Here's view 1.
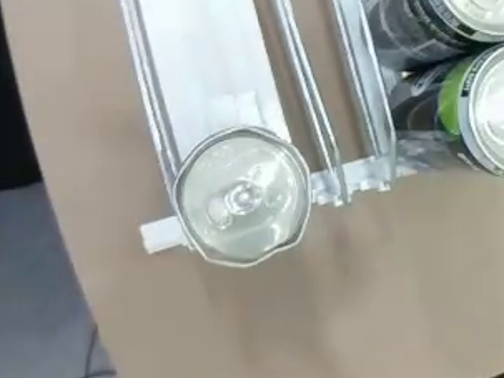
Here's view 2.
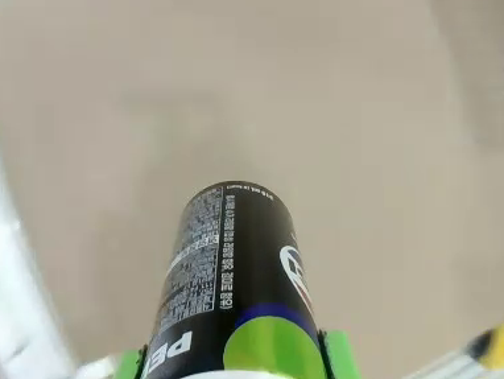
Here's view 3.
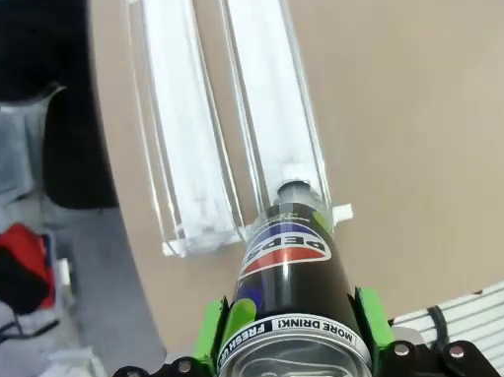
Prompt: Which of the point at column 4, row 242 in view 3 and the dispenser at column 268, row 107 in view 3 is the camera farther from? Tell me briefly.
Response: The point at column 4, row 242 in view 3 is farther.

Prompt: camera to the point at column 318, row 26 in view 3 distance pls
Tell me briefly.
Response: About 42.9 cm from the camera.

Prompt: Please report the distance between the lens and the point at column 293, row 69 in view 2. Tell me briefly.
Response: I'd estimate 42.1 cm.

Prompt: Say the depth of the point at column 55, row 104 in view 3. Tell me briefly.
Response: Looks like 102.7 cm.

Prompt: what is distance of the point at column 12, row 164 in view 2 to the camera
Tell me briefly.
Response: 38.2 cm from the camera.

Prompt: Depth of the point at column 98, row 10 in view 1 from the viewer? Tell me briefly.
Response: About 35.2 cm.

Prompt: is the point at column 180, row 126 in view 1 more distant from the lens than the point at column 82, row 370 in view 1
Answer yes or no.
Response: no

